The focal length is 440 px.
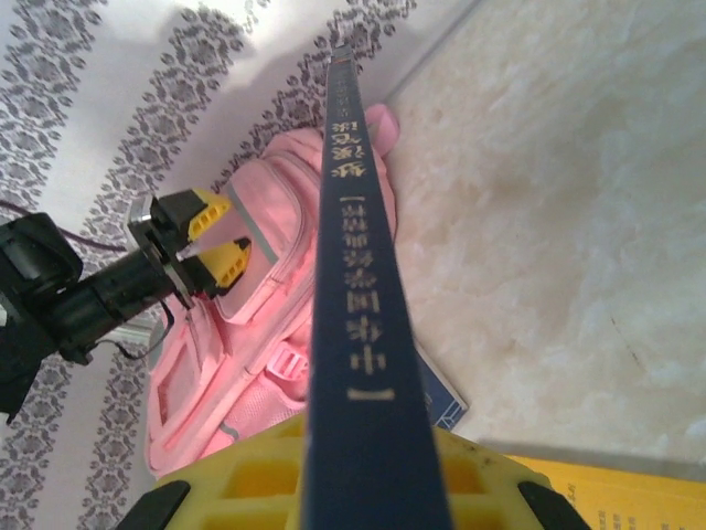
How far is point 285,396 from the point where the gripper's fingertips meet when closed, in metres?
0.341

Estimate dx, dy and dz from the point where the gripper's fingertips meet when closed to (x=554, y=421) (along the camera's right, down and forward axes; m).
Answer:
(0.128, 0.061, 0.182)

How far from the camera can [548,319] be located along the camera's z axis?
0.977 ft

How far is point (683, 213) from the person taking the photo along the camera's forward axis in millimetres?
252

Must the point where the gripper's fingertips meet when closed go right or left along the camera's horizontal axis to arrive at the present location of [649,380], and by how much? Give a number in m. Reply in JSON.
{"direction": "right", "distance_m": 0.166}

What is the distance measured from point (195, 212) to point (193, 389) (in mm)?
185

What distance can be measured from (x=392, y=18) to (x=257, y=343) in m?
0.393

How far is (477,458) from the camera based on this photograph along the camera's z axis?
0.226 feet

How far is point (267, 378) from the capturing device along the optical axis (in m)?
0.426

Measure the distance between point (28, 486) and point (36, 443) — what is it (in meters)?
0.067

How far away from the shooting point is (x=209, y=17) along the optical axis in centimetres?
46.9

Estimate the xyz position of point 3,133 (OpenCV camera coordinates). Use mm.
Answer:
(-446, -174, 548)

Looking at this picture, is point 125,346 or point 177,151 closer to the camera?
point 177,151

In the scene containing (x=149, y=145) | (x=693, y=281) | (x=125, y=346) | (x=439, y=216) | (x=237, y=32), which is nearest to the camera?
(x=693, y=281)

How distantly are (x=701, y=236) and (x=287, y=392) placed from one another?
1.123 ft

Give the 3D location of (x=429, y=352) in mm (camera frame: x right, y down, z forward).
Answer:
(66, 71, 372)

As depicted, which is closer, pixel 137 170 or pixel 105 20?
pixel 105 20

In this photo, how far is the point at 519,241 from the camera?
0.335 metres

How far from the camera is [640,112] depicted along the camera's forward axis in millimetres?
290

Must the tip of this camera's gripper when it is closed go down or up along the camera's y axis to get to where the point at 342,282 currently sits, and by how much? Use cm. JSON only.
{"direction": "up", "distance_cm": 3.3}

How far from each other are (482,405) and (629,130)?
0.711ft

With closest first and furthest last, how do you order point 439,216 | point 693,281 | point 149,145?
point 693,281 < point 439,216 < point 149,145

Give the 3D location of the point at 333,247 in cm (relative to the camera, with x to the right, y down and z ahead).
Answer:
(-0.3, -0.4, 7.4)

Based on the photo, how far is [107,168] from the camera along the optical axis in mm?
612

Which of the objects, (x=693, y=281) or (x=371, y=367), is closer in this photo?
(x=371, y=367)

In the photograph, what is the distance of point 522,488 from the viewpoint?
6.1cm

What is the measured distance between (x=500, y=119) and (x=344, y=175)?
34.2cm
